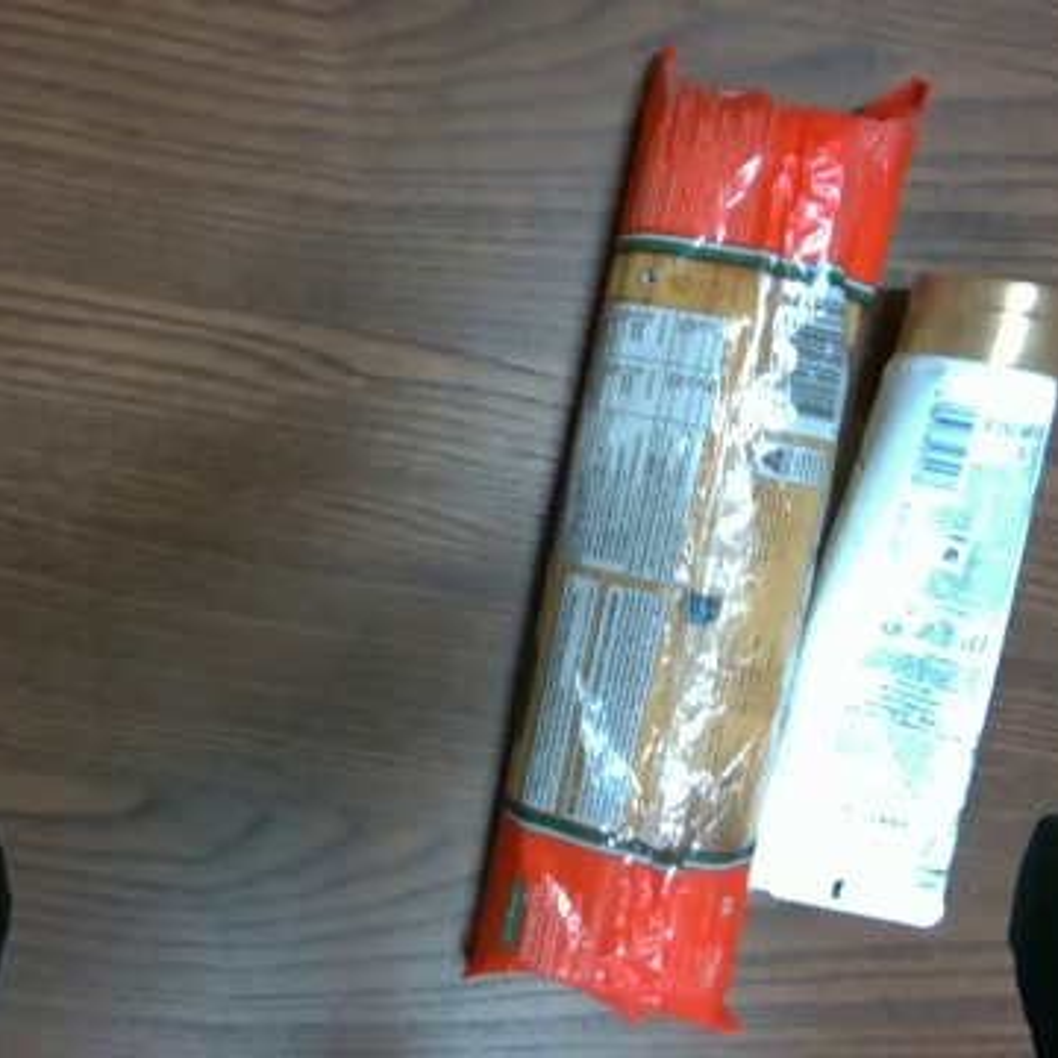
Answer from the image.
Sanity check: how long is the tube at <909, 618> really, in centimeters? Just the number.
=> 21.0
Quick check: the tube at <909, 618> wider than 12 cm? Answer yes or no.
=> No
